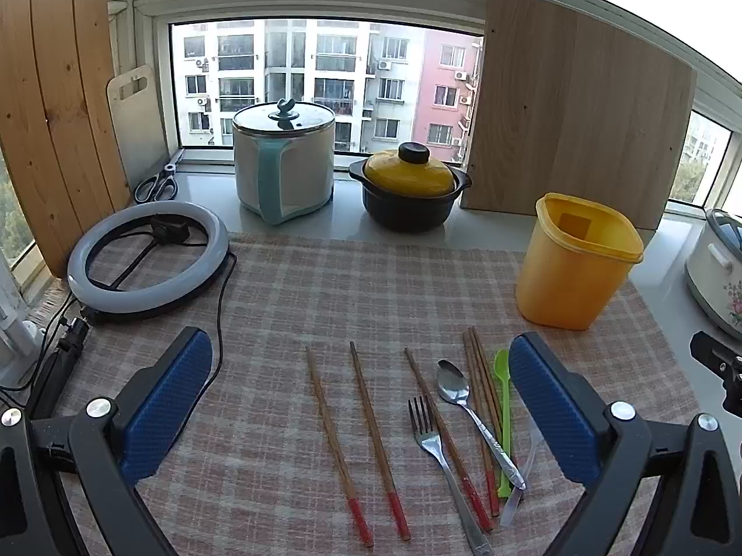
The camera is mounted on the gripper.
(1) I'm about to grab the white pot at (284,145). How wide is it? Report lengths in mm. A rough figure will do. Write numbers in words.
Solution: one hundred fifty-seven millimetres
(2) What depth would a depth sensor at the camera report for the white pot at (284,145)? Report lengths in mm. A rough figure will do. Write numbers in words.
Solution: four hundred eighty-three millimetres
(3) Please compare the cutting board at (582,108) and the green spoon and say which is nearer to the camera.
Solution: the green spoon
